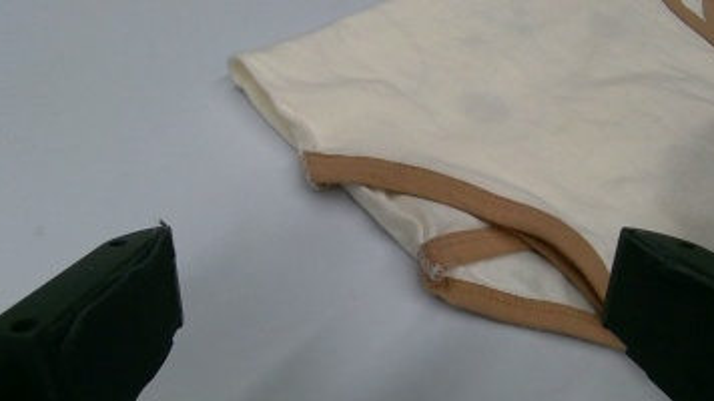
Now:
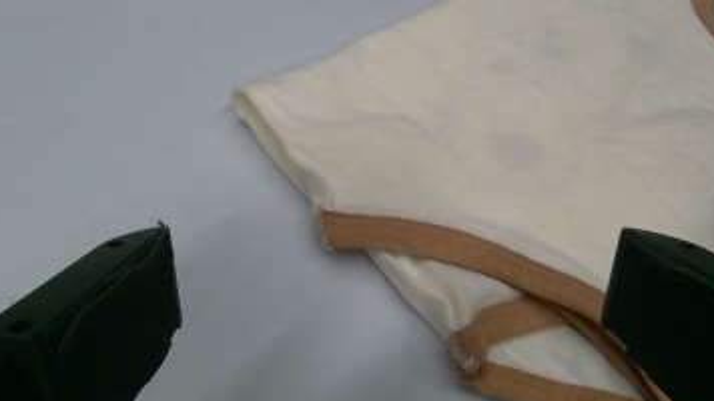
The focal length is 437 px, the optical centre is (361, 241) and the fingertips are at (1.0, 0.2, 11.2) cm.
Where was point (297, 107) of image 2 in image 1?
[285, 70]
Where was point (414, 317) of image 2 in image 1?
[389, 242]
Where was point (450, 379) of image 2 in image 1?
[420, 292]
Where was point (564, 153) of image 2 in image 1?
[529, 110]
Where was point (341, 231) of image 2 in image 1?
[323, 168]
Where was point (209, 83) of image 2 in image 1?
[203, 59]
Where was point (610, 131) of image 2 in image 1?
[572, 91]
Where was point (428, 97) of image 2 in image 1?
[404, 65]
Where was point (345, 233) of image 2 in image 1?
[326, 170]
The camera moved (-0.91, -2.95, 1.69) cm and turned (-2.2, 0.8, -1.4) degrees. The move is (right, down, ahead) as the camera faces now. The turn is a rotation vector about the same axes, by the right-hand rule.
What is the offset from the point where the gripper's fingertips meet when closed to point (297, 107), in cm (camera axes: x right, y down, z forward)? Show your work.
Match in image 1: (285, 70)
Lens distortion: small
Without the rotation = (285, 70) rotated by (2.2, -0.8, 1.4) degrees = (282, 48)
Shift in y = 48 - 107 = -59 px
Pixels from centre = 48 - 241 = -193 px
Depth = (focal length · move down - pixels from centre · move ahead) / shift = (437 · (-2.95) - (-193) · 1.69) / (-59) = (-1289.15 - (-326.17)) / (-59) = -962.98 / (-59) = 16.3 cm
Right of the camera = (x - centre x) · depth / focal length = (297 - 361) · 16.3 / 437 = -2.4 cm
Down from the camera = (y - centre y) · depth / focal length = (107 - 241) · 16.3 / 437 = -5.0 cm
Offset = (right, down, depth) - fingertips = (-2.4, -5.0, 16.3) - (1.0, 0.2, 11.2) = (-3.4, -5.2, 5.1) cm
Would closing now pinch that exact spot? no
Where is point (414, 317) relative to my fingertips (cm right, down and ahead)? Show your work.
Match in image 1: (389, 242)
Lens distortion: small
Without the rotation = (389, 242) rotated by (2.2, -0.8, 1.4) degrees = (383, 226)
Shift in y = 226 - 317 = -91 px
Pixels from centre = 226 - 241 = -15 px
Depth = (focal length · move down - pixels from centre · move ahead) / shift = (437 · (-2.95) - (-15) · 1.69) / (-91) = (-1289.15 - (-25.35)) / (-91) = -1263.8 / (-91) = 13.9 cm
Right of the camera = (x - centre x) · depth / focal length = (414 - 361) · 13.9 / 437 = 1.7 cm
Down from the camera = (y - centre y) · depth / focal length = (317 - 241) · 13.9 / 437 = 2.4 cm
Offset = (right, down, depth) - fingertips = (1.7, 2.4, 13.9) - (1.0, 0.2, 11.2) = (0.7, 2.2, 2.7) cm
Would closing now pinch that exact spot? no
